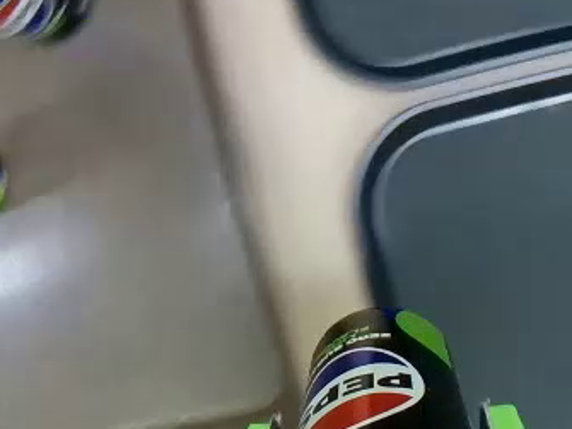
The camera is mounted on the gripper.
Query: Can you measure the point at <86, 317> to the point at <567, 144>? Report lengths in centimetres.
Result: I'd say 31.5 cm.
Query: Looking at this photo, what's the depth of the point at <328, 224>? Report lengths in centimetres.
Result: 35.3 cm or so.
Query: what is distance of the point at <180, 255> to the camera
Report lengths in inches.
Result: The depth is 14.5 in.
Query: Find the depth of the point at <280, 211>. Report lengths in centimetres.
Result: Depth: 35.8 cm.
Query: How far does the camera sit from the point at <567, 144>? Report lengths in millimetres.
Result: Somewhere near 321 mm.
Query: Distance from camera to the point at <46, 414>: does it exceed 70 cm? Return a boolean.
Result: false
